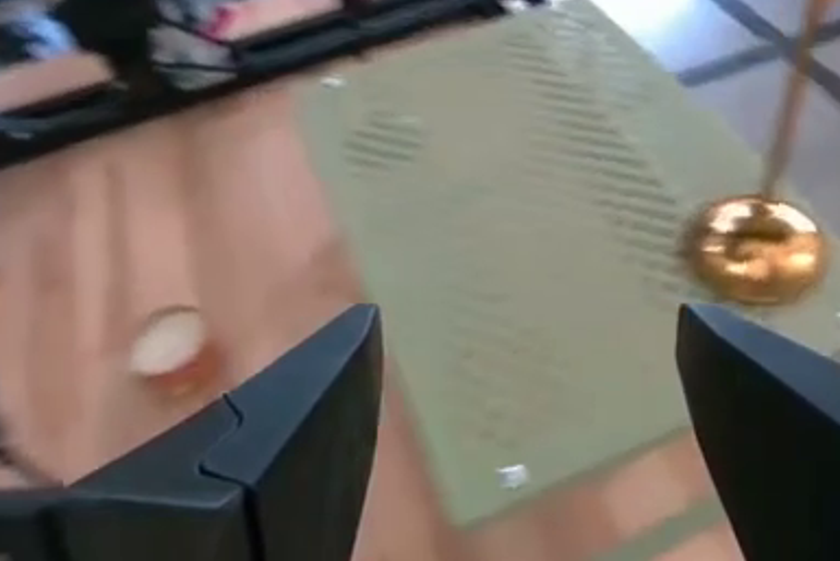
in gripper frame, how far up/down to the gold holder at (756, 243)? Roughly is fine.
Down by 7 cm.
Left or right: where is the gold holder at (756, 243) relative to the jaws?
Right.
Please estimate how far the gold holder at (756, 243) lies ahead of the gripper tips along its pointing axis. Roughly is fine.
22 cm.
